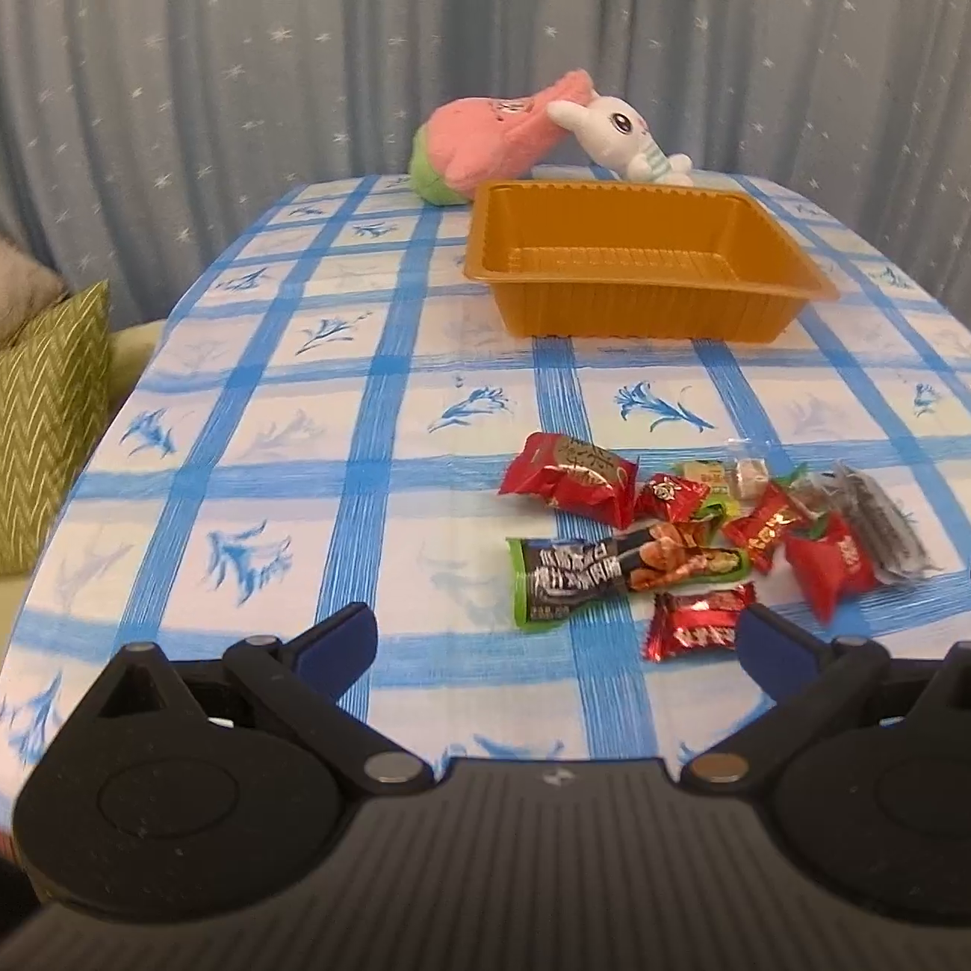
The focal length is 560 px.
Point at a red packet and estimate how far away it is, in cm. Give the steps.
Location: (579, 476)
Edge pixels: (514, 459), (634, 494)
Size in the image = √((634 - 514)² + (494 - 459)²) = 125 px
True size ≈ 6.3 cm
Distance = focal length × true size / size in the image = 560 × 6.3 / 125 = 28.2 cm
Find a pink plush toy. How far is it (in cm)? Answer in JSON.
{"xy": [475, 140], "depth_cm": 53.8}
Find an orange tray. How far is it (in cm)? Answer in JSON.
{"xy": [571, 258], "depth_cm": 49.9}
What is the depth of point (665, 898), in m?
0.040
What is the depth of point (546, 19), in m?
0.598
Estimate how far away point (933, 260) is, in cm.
99.6
